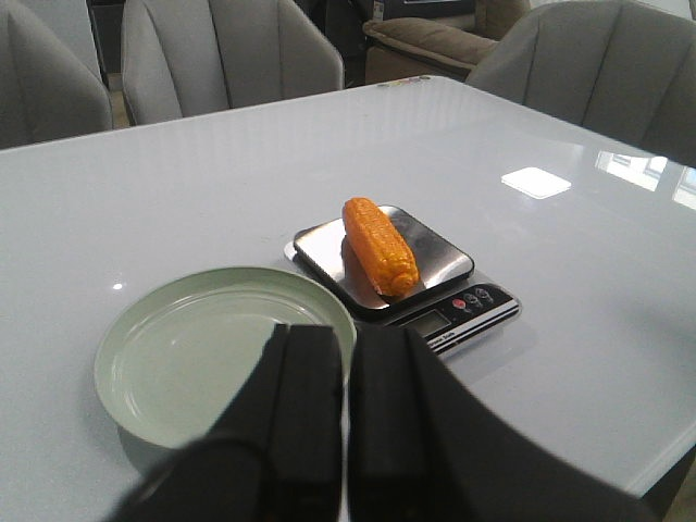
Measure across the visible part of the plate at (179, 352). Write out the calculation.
Physical size ~ 19.3 cm
Edge pixels: (99, 397), (332, 295)
Size in pixels = sqrt((332 - 99)**2 + (397 - 295)**2) = 254 px
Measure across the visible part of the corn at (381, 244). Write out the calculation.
Physical size ~ 4.2 cm
Edge pixels: (358, 257), (400, 234)
Size in pixels = sqrt((400 - 358)**2 + (257 - 234)**2) = 48 px
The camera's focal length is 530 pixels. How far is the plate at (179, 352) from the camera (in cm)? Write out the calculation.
Depth = focal length * physical size / size in pixels = 530 * 19.3 / 254 = 40.3 cm
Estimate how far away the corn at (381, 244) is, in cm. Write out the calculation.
Depth = focal length * physical size / size in pixels = 530 * 4.2 / 48 = 46.4 cm
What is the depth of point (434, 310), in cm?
46.6
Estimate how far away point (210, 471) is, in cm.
6.7
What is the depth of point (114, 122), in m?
1.006
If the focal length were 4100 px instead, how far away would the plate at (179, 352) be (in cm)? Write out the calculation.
Depth = focal length * physical size / size in pixels = 4100 * 19.3 / 254 = 311.5 cm
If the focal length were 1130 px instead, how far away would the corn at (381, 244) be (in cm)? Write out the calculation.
Depth = focal length * physical size / size in pixels = 1130 * 4.2 / 48 = 98.9 cm
